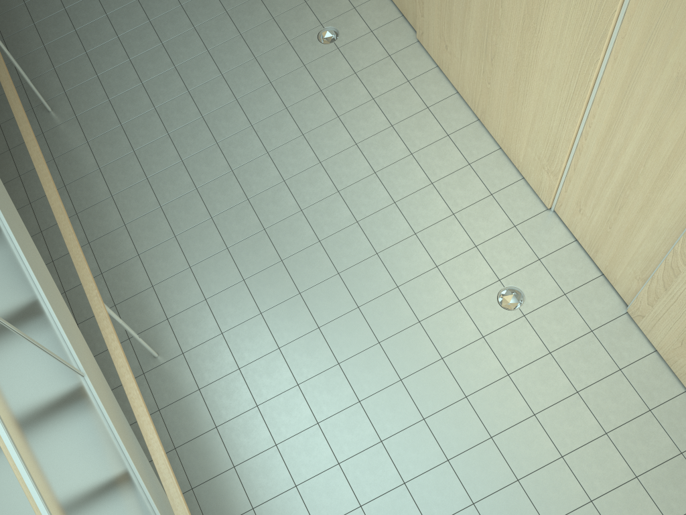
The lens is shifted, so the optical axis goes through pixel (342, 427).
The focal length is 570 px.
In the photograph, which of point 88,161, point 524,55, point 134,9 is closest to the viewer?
point 524,55

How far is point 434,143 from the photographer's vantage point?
4443mm

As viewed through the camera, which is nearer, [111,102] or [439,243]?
[439,243]

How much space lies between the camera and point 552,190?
399cm

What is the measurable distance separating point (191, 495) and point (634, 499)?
2851 mm

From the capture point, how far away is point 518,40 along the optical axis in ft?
11.6

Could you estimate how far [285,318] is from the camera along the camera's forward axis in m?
4.17

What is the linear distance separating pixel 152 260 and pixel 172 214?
425 mm

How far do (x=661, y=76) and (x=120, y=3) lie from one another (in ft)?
16.4

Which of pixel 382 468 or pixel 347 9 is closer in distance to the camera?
pixel 382 468

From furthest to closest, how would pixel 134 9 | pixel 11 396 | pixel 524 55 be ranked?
pixel 134 9
pixel 524 55
pixel 11 396

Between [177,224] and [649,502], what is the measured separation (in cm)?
394

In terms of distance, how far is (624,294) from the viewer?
12.6ft

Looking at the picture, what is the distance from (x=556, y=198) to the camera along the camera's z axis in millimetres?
4020

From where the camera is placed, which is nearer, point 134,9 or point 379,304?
point 379,304

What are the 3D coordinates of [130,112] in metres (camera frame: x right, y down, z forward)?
(-1.83, -2.72, 4.91)

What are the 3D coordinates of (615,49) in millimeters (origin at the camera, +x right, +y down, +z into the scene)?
(1390, -1927, 2898)

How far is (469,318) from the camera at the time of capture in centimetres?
399

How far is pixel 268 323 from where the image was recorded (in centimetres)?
417

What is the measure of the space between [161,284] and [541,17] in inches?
120

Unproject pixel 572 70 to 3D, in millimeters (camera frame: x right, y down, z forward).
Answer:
(1299, -2021, 3223)

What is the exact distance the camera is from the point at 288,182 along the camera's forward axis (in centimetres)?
451

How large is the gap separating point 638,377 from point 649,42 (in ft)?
6.18
